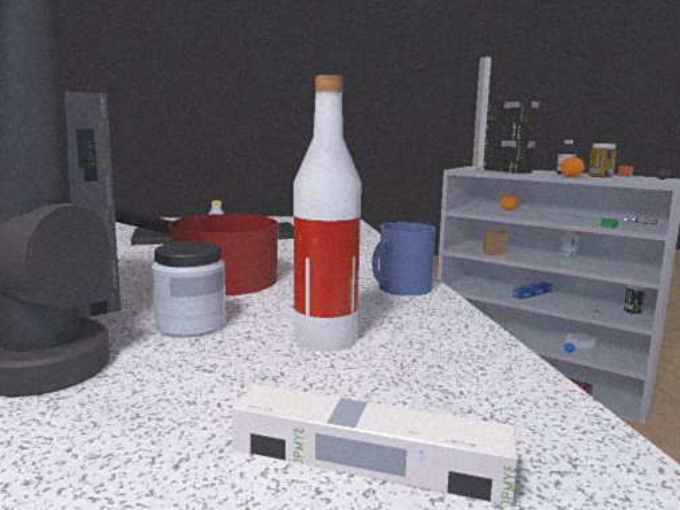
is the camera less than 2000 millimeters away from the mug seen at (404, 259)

Yes.

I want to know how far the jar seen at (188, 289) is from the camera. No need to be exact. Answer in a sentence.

The depth is 640 millimeters.

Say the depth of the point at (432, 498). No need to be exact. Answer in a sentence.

I'd say 390 millimeters.

